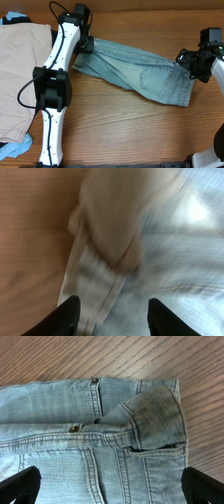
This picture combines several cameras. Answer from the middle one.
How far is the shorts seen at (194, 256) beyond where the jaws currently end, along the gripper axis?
Roughly 0.049 m.
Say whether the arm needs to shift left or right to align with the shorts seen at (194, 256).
The shorts seen at (194, 256)? right.
